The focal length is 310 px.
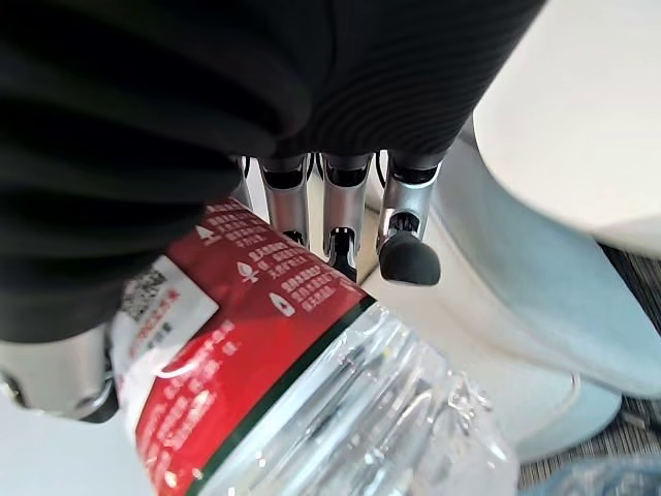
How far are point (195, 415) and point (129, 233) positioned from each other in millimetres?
40

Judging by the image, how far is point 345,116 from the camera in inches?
2.73

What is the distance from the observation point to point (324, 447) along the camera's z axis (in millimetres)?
65

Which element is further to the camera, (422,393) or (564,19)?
(564,19)

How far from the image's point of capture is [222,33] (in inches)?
1.62

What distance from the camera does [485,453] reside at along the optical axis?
71 millimetres

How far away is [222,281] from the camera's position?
0.077 metres

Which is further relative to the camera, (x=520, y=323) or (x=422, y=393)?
(x=520, y=323)

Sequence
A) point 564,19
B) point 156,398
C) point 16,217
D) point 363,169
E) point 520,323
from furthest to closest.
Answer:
point 520,323 → point 564,19 → point 363,169 → point 156,398 → point 16,217

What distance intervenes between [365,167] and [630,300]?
0.548 meters

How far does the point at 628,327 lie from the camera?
40.7 centimetres

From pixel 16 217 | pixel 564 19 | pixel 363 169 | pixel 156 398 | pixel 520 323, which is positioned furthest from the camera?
pixel 520 323

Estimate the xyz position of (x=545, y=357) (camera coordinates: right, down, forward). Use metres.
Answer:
(0.270, 0.115, 0.374)

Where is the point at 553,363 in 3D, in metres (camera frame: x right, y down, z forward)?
(0.287, 0.127, 0.386)

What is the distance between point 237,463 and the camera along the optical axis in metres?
0.063

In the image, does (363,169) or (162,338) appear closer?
(162,338)

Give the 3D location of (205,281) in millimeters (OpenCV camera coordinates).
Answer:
(-29, 5, 77)

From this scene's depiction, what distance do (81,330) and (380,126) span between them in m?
0.080

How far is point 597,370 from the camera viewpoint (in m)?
0.384

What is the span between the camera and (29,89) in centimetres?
3.8

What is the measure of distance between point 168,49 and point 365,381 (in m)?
0.068

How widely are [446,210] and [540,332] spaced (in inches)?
6.91

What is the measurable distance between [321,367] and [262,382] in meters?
0.013
